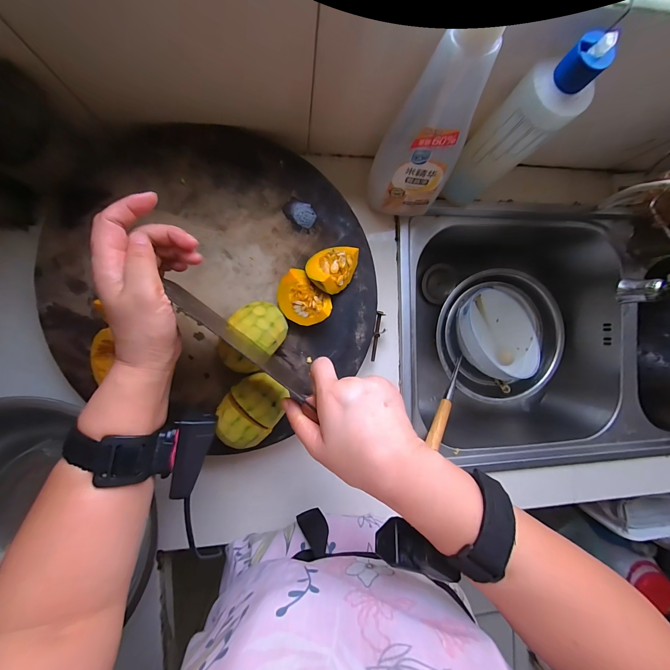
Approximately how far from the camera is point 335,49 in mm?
412

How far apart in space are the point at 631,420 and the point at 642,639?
486mm

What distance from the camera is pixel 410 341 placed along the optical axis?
0.457m

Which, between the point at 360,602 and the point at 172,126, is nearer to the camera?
the point at 360,602

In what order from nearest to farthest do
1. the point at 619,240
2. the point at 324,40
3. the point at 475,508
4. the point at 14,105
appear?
the point at 475,508 < the point at 14,105 < the point at 324,40 < the point at 619,240

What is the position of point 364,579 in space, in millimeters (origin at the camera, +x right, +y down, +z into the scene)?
(27, 222, 274)

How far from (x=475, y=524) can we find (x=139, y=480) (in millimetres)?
246

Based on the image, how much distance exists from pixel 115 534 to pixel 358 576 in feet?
0.672

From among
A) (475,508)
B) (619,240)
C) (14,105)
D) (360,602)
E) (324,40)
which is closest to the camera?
(475,508)

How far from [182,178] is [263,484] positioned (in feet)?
1.437

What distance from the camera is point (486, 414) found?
0.692 meters

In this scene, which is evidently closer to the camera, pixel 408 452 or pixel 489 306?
pixel 408 452

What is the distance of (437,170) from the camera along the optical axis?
1.132ft

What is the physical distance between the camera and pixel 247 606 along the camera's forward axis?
0.234 metres

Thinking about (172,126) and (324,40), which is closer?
(172,126)

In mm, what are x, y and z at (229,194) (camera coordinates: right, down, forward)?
(-131, -173, 372)

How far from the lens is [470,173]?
38.2 cm

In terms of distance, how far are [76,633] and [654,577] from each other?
1851 mm

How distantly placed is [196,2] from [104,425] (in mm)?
448

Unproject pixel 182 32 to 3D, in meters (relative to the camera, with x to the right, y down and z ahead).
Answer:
(-0.174, -0.344, 0.343)

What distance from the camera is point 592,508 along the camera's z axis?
688 millimetres

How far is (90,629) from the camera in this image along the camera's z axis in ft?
0.637

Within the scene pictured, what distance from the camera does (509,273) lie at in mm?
593
